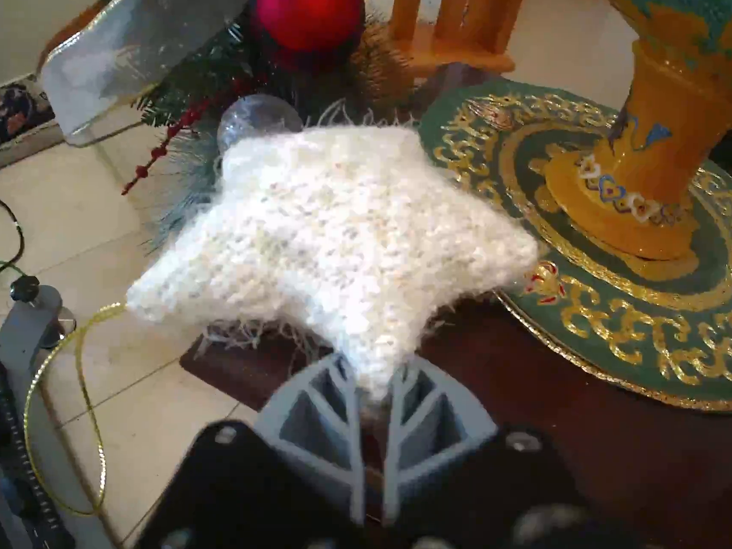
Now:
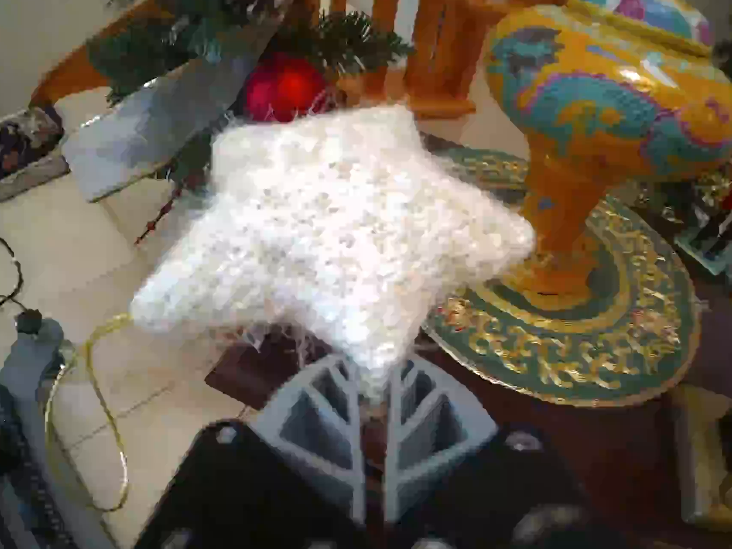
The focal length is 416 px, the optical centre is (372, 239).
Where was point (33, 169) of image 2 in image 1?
[39, 133]
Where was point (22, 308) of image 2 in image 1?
[20, 274]
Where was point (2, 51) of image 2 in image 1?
[9, 10]
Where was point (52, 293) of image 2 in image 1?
[53, 259]
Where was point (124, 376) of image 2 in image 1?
[124, 349]
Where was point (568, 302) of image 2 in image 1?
[674, 271]
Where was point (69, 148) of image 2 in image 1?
[45, 74]
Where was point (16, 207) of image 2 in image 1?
[19, 171]
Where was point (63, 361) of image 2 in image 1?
[61, 330]
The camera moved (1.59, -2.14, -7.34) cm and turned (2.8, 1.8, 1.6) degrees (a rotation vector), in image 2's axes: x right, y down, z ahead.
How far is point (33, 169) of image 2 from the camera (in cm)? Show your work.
Same point in image 1: (39, 133)
Lens distortion: too large to triangulate
Depth by eye ≈ 123.2 cm
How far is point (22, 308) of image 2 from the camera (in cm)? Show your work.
Same point in image 1: (20, 274)
Lens distortion: too large to triangulate
Depth by eye ≈ 94.0 cm
